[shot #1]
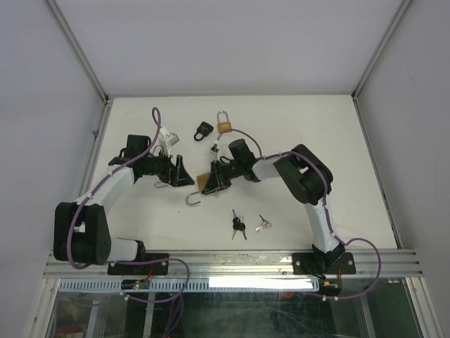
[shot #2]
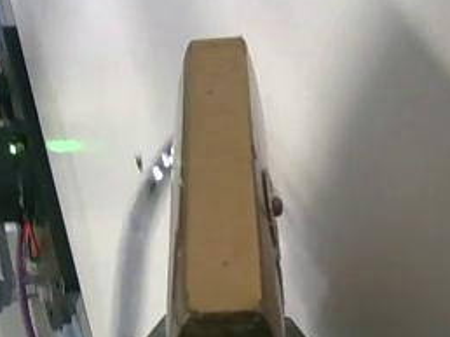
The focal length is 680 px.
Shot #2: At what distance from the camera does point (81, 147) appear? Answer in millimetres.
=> 324 mm
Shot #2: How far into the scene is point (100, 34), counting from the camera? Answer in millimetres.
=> 277 mm
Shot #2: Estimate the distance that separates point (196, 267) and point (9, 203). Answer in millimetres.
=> 365 mm
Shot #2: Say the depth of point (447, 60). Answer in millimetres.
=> 106 mm
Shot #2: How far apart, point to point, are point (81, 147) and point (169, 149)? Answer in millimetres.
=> 118 mm
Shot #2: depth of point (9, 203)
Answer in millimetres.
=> 417 mm
